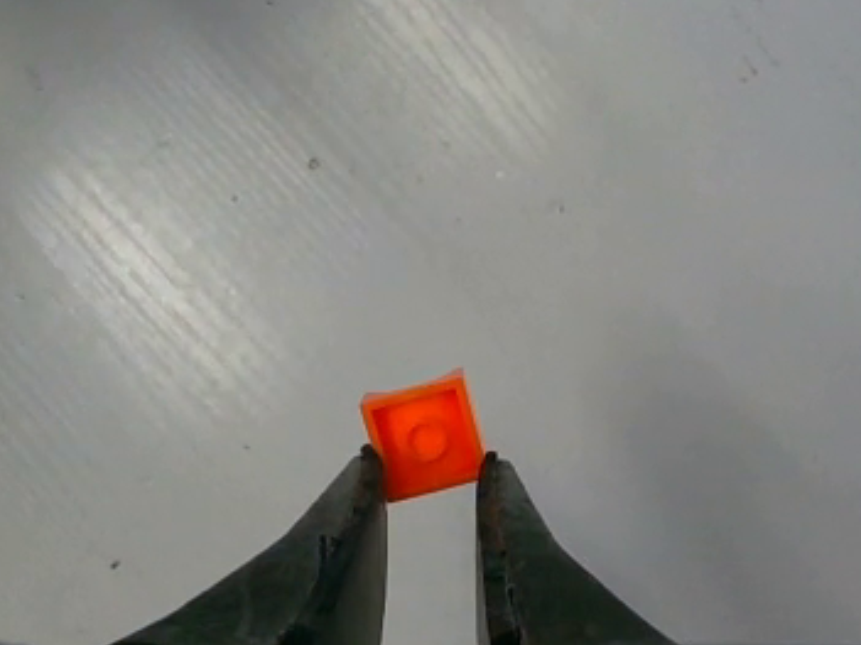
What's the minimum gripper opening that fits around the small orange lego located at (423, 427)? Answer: 1.6 centimetres
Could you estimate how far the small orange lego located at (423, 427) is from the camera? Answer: 14.8 centimetres
